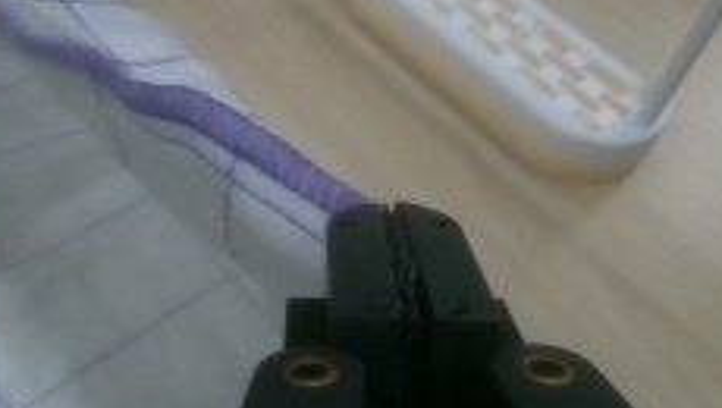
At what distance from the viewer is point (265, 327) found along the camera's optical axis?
8.80 inches

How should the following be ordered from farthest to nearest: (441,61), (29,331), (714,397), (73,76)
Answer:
1. (441,61)
2. (73,76)
3. (714,397)
4. (29,331)

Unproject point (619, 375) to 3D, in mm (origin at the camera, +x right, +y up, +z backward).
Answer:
(88, -58, -236)

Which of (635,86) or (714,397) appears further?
(635,86)

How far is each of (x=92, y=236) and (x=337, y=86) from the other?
0.122 m

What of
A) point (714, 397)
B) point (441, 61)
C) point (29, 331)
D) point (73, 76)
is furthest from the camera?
point (441, 61)

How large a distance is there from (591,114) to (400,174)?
0.085m

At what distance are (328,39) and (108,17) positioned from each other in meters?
0.098

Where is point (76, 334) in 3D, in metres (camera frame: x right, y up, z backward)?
(-0.092, -0.042, -0.216)

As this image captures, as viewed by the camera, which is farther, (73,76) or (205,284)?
(73,76)

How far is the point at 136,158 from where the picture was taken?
25.4cm

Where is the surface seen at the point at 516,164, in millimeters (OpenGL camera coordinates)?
(64, 16, -285)

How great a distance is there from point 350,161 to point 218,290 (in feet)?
0.255

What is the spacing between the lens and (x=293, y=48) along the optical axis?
0.308m

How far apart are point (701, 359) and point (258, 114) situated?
7.47 inches

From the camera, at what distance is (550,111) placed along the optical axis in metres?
0.270

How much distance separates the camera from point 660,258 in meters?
0.267

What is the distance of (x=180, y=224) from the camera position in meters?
0.245

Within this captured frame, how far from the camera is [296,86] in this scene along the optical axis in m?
0.295

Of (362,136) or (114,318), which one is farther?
(362,136)

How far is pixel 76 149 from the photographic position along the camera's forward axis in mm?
258

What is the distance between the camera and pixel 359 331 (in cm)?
7.8

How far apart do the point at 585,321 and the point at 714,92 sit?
0.491 ft
